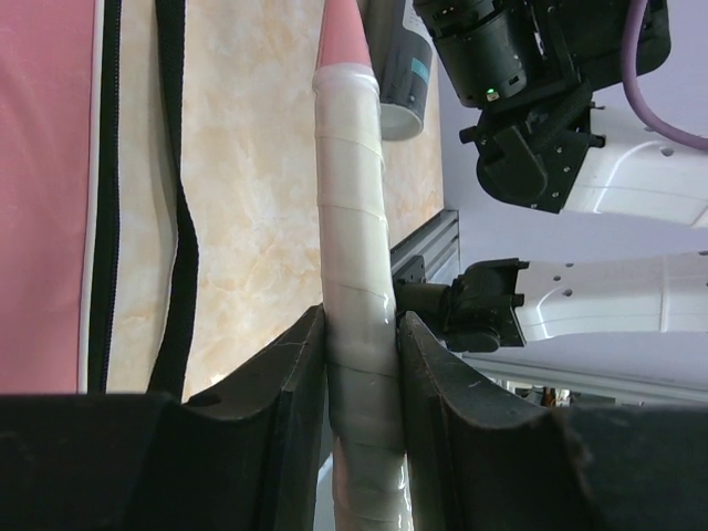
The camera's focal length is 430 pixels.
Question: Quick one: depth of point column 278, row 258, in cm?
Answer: 31.8 centimeters or so.

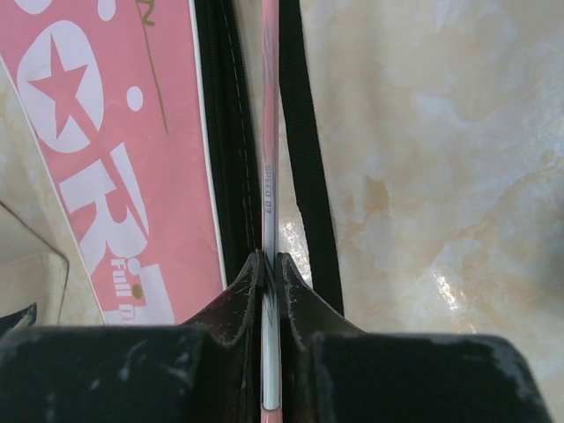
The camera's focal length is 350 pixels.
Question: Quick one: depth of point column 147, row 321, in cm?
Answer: 25.5 centimeters or so.

